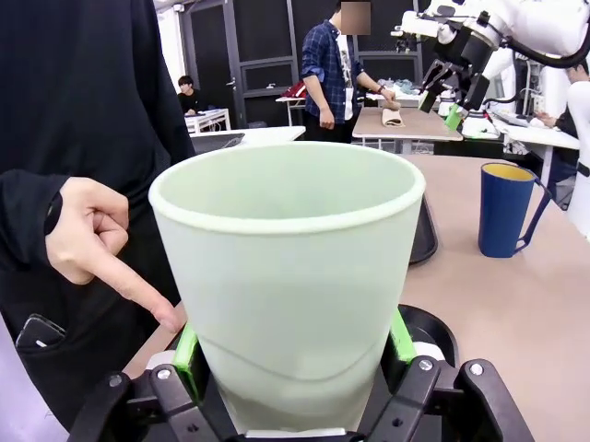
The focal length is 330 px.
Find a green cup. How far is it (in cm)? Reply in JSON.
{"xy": [285, 257], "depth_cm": 6.8}
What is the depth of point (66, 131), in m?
0.29
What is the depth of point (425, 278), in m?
0.38
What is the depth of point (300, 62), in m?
4.41
